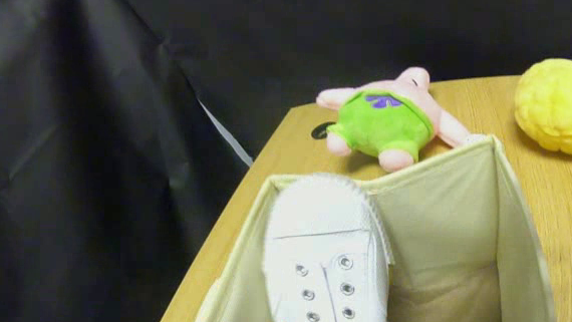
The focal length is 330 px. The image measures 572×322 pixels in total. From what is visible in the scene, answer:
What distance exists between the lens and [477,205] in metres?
0.208

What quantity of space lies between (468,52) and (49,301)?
1.142 meters

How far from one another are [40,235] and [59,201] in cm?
10.4

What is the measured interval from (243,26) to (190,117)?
0.356 m

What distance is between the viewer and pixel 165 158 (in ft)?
3.050

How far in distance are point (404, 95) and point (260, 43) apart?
535 mm

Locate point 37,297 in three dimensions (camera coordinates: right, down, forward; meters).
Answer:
(-0.583, 0.310, 0.532)

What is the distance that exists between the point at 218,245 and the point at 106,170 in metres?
0.460

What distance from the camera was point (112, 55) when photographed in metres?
0.802

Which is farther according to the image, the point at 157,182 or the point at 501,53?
the point at 157,182

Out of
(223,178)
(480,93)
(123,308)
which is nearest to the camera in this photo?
(480,93)

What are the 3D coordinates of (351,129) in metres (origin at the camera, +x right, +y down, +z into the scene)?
(0.087, -0.050, 0.440)

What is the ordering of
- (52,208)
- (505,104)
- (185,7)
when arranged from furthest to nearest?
(185,7), (52,208), (505,104)

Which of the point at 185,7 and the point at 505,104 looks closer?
the point at 505,104

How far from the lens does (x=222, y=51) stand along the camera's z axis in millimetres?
883

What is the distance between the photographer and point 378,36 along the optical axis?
0.695 m

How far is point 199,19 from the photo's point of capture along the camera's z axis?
2.705ft

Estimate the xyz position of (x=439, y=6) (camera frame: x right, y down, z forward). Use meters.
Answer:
(0.304, -0.396, 0.572)

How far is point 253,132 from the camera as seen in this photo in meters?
1.069

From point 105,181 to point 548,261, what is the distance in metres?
0.905

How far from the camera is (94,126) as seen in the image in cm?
76.3

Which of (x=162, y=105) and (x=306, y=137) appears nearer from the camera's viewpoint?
(x=306, y=137)

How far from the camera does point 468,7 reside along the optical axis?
0.538 meters
